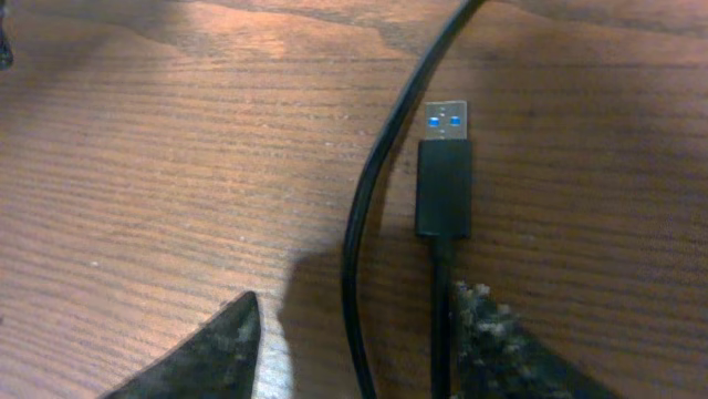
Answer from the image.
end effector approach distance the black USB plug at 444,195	19 millimetres
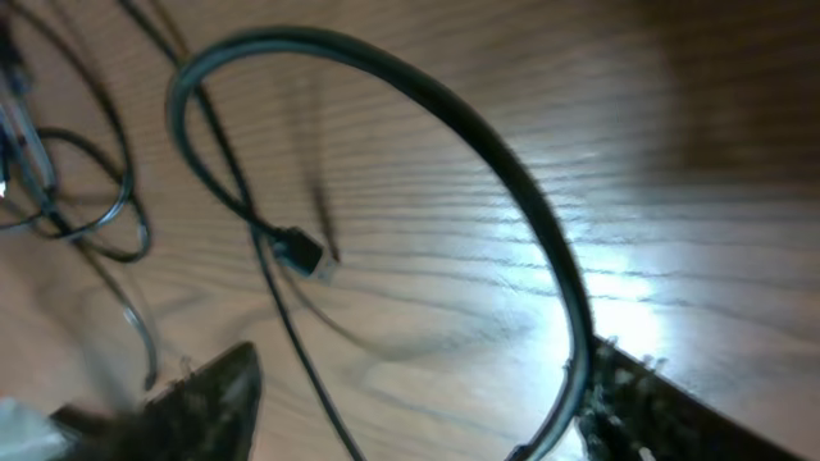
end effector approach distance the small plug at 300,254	85 millimetres
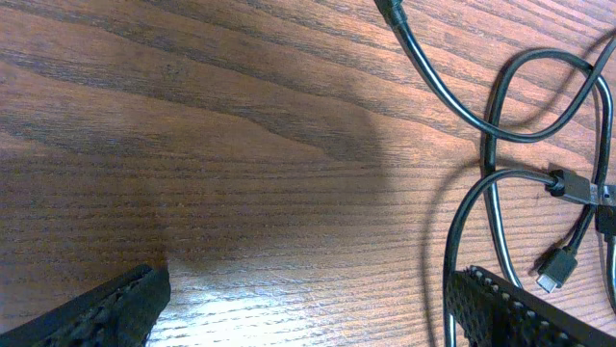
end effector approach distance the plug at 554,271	59 millimetres
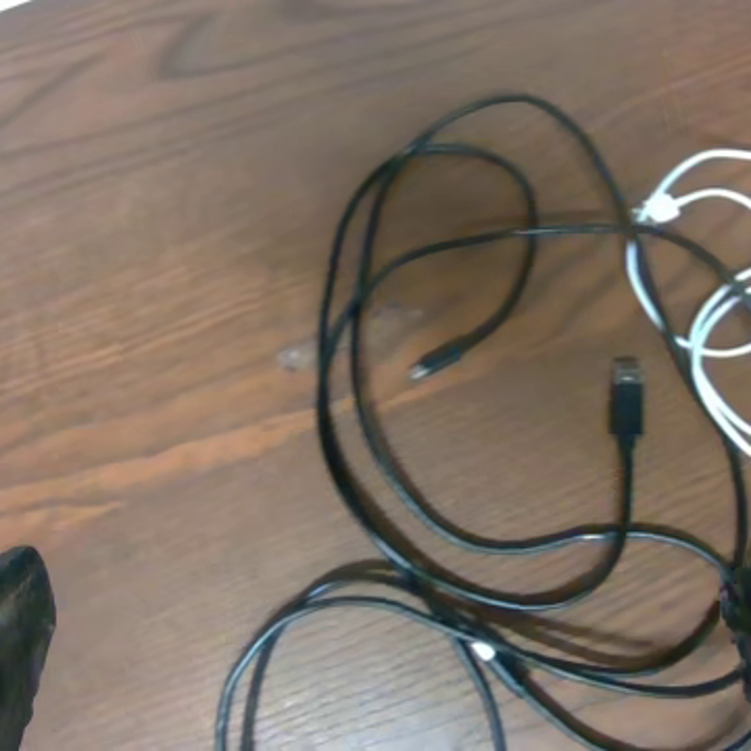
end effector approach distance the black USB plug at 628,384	234 millimetres
